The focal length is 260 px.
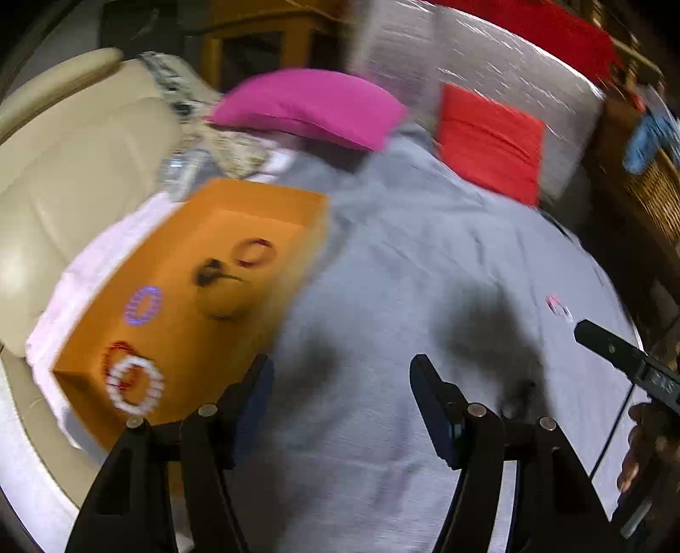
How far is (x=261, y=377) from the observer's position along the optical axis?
0.10m

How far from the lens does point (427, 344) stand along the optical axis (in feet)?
0.88

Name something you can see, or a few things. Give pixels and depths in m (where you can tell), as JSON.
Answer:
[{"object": "pink cushion", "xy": [315, 106], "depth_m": 0.385}, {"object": "silver foil panel", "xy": [468, 55]}, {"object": "red cushion", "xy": [489, 145], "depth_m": 0.637}, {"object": "dark red ring", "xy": [255, 252]}, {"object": "purple bead bracelet", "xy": [143, 304]}, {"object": "grey blanket", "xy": [425, 264], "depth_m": 0.347}]

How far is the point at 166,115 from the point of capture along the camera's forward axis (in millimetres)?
439

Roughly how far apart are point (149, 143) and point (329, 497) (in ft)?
2.29

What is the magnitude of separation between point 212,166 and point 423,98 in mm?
768

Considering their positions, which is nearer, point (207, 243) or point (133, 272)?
point (133, 272)

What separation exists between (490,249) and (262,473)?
1.476 ft

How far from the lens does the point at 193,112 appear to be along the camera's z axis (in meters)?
0.50

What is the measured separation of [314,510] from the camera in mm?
156

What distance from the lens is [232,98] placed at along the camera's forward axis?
1.338 feet

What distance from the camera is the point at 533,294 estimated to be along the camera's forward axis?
13.13 inches

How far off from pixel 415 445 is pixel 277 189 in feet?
1.13

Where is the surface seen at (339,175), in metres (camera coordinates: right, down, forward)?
(0.001, -0.233, 0.486)

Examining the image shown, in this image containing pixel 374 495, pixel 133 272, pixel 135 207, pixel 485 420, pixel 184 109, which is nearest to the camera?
pixel 485 420

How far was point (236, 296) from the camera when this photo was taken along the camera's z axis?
27.6cm

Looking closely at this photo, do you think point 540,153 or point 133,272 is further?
point 540,153

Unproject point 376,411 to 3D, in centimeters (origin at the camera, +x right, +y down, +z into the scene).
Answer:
(3.3, 10.5, 21.5)
